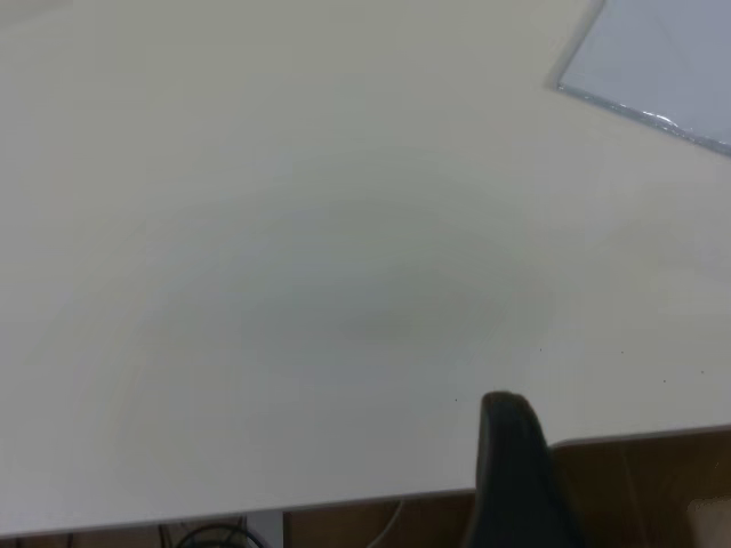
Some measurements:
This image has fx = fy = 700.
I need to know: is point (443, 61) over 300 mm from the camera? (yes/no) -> Yes
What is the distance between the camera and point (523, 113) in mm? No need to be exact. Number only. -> 575
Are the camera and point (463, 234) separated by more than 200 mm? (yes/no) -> Yes
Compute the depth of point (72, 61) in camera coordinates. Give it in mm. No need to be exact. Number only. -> 620
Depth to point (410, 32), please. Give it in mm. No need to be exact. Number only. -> 617
